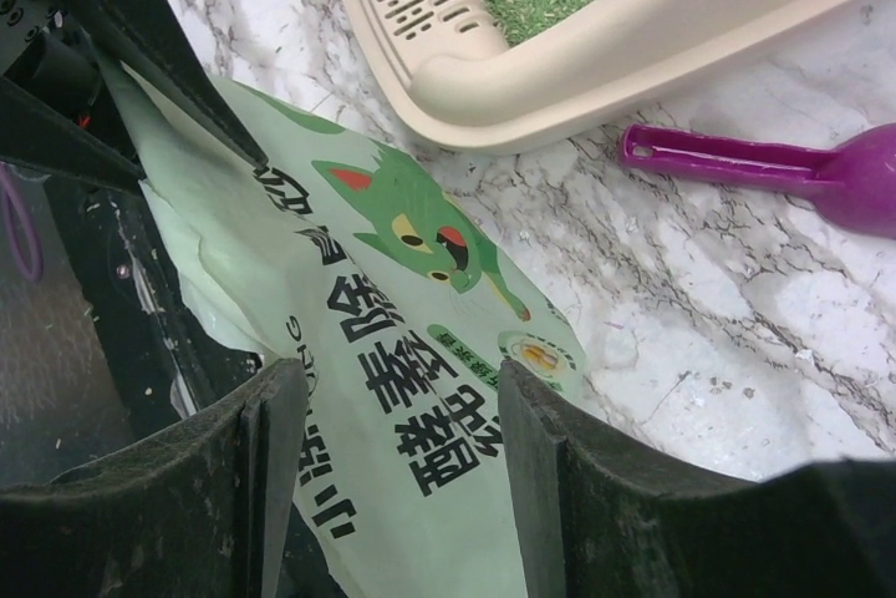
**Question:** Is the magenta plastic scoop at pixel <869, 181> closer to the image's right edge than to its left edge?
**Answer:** Yes

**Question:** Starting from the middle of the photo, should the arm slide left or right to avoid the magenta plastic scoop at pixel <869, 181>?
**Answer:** Left

